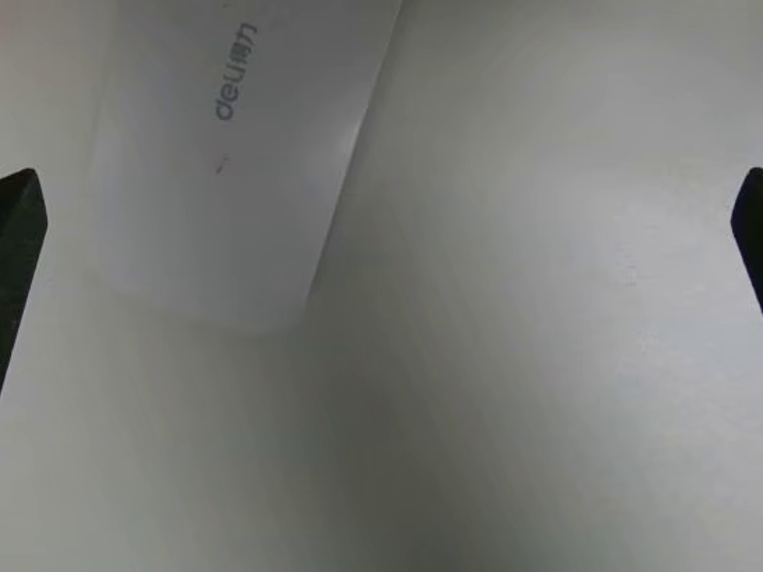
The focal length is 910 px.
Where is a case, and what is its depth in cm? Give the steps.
Location: (262, 43)
Edge pixels: (122, 2), (376, 78)
Span in the image = √((376 − 122)² + (78 − 2)²) = 265 px
Actual span ≈ 7.1 cm
Distance = focal length × actual span / span in the image = 910 × 7.1 / 265 = 24.4 cm
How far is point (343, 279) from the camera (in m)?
0.255
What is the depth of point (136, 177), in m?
0.257
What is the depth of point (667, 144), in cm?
22.9
